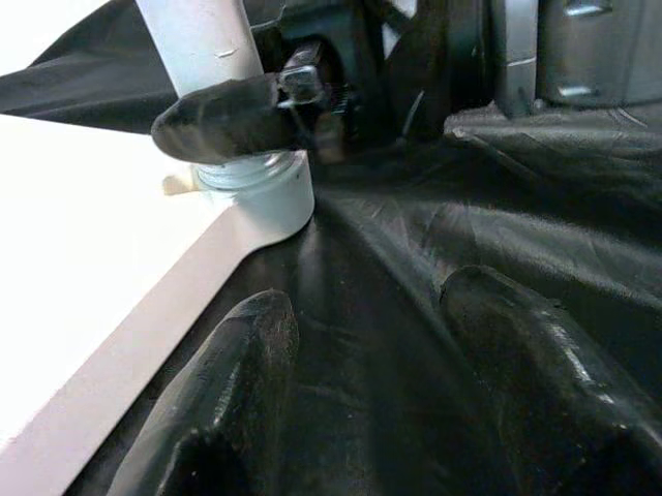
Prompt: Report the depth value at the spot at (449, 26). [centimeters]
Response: The depth is 11.2 cm.

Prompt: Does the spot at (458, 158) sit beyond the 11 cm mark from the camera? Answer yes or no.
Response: yes

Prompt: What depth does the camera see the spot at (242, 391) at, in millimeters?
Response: Estimated at 65 mm.

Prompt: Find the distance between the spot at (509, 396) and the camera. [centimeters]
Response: Around 7.3 cm.

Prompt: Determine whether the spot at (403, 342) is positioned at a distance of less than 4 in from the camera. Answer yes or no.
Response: no

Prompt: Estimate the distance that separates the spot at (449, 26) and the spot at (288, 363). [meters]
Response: Just about 0.097 m.

